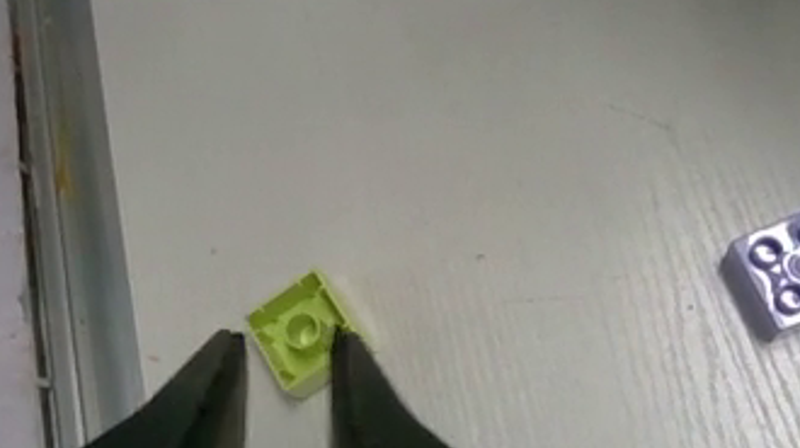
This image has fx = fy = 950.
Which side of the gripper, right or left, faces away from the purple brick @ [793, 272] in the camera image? Left.
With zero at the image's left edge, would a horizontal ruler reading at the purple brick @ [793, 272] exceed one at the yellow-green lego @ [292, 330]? Yes.
